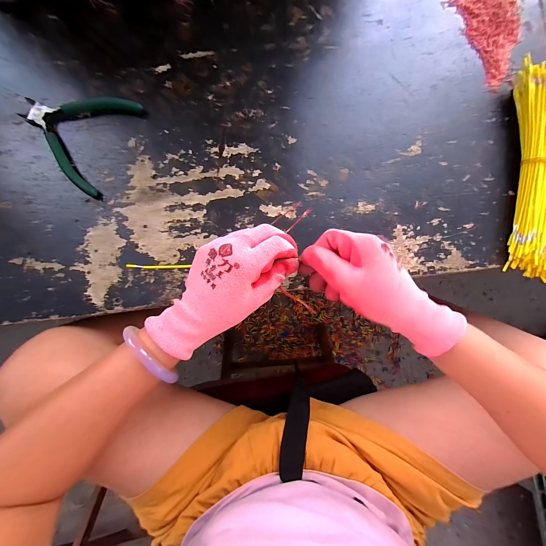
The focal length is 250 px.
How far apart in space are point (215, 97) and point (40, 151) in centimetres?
23.8

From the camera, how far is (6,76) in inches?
13.03

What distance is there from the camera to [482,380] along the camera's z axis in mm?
204

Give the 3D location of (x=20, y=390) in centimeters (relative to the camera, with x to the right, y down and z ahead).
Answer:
(-25.7, 11.9, 25.2)

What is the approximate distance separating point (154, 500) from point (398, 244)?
0.441m

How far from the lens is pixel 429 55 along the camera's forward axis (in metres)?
0.329

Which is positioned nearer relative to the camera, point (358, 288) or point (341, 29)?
point (358, 288)

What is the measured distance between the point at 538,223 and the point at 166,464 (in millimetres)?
538

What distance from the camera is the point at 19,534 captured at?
176 mm

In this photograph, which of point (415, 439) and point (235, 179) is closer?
point (235, 179)

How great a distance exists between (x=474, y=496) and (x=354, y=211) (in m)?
0.401

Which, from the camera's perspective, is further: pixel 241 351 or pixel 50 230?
pixel 241 351

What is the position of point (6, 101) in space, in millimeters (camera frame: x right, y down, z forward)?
(-344, -220, 320)

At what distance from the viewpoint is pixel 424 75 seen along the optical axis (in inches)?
12.90

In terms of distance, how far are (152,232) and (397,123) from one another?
345 mm

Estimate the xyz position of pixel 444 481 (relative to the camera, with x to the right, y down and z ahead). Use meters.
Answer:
(0.228, 0.278, 0.330)

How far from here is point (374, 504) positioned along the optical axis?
0.313m

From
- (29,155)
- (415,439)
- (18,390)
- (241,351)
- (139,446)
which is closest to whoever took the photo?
(18,390)

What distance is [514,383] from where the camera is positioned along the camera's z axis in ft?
0.655

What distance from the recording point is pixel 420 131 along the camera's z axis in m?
0.323

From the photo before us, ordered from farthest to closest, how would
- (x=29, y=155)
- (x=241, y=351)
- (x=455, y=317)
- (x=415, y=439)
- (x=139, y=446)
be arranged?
(x=241, y=351) > (x=415, y=439) > (x=29, y=155) > (x=139, y=446) > (x=455, y=317)

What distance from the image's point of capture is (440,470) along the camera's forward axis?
33.3cm

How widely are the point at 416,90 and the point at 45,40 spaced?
0.502 meters
